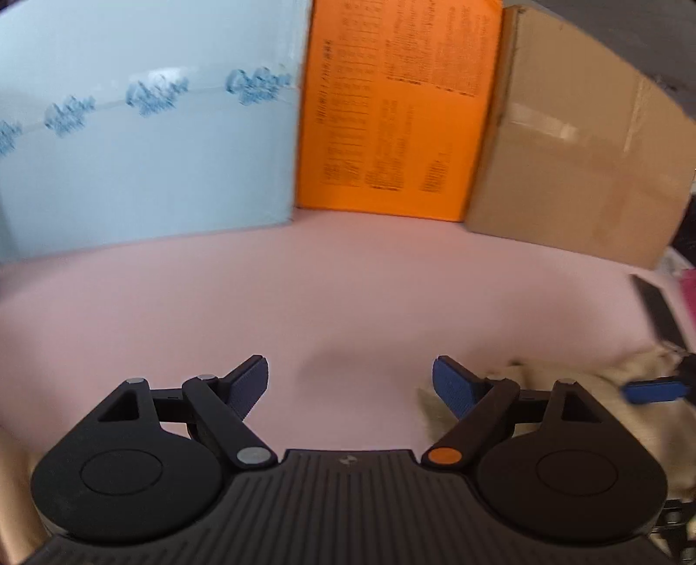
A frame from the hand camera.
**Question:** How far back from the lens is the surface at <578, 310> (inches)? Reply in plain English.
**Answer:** The camera sees the surface at <578, 310> at a depth of 10.6 inches.

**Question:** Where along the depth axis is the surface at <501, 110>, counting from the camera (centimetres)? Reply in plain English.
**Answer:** The distance between the lens and the surface at <501, 110> is 27.8 centimetres.

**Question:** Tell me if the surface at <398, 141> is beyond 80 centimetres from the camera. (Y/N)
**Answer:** N

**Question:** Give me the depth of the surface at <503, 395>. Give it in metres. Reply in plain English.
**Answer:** Along the camera's viewing axis, the surface at <503, 395> is 0.089 metres out.

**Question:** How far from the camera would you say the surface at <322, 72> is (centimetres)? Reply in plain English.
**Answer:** The surface at <322, 72> appears at a camera distance of 27.5 centimetres.

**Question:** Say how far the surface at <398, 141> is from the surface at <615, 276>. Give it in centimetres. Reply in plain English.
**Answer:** The straight-line distance between the surface at <398, 141> and the surface at <615, 276> is 35.7 centimetres.

